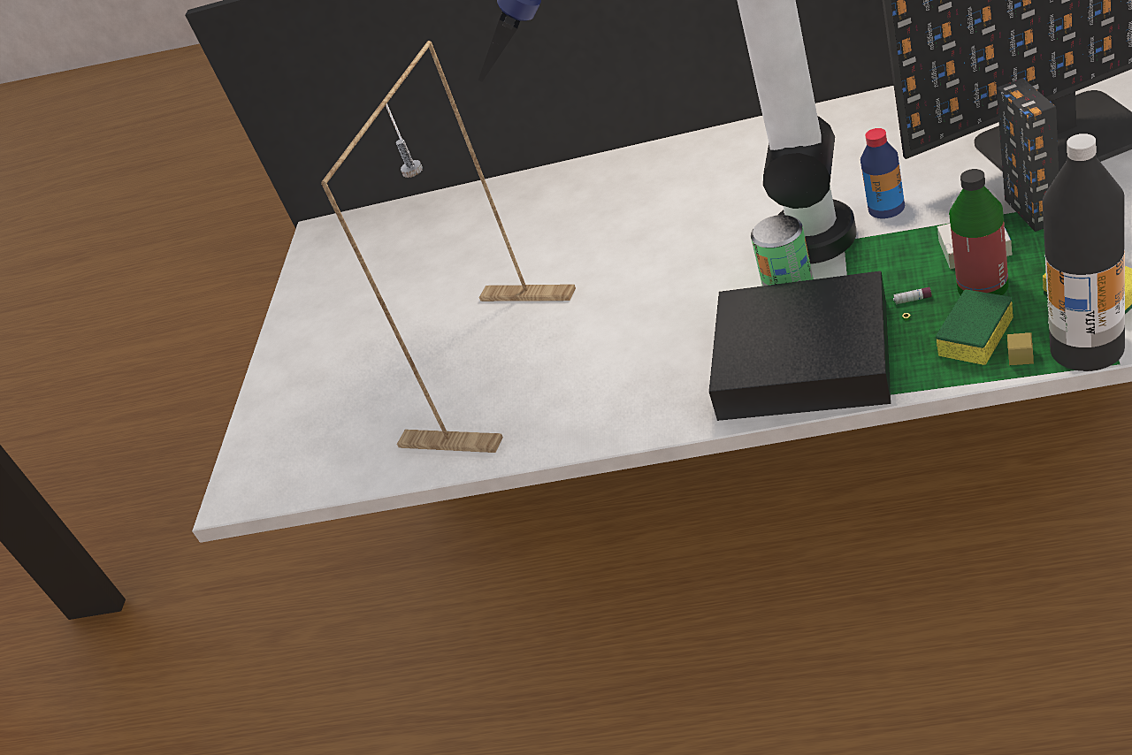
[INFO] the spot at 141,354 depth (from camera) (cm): 365
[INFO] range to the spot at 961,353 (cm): 165
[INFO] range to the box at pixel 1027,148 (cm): 173
